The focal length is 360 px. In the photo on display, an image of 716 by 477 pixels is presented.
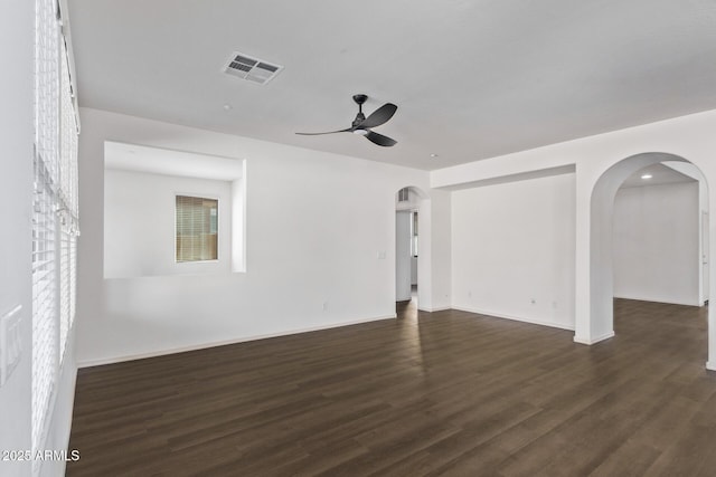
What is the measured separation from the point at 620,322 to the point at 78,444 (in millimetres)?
7515

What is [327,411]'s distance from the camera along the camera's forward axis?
2.98 meters

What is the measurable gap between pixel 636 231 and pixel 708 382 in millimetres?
6060

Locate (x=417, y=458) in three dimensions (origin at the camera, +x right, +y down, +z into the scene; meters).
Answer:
(0.39, 1.42, 2.34)

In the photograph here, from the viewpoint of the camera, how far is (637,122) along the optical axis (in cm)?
430

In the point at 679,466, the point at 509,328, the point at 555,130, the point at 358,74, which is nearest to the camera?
the point at 679,466

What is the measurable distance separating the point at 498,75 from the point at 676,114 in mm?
2482

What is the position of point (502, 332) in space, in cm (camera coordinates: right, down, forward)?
(222, 144, 555)

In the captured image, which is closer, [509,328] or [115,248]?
[509,328]

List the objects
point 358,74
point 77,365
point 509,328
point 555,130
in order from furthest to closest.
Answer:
point 509,328 → point 555,130 → point 77,365 → point 358,74

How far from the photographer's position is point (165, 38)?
2.62 m

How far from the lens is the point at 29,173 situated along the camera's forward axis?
0.93 metres

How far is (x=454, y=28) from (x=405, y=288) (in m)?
6.56

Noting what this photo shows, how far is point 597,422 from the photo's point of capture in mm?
2814

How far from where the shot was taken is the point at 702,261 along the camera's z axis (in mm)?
7570

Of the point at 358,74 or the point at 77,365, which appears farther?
the point at 77,365

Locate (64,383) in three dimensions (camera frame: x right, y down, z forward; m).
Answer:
(-1.86, 0.92, 2.30)

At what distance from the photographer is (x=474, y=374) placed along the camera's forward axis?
3801 millimetres

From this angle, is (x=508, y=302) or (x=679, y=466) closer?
(x=679, y=466)

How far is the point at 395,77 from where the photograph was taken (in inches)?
126

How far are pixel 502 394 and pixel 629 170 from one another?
380 cm

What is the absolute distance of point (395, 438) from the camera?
8.45 ft

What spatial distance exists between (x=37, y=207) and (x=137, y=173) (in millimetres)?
6806
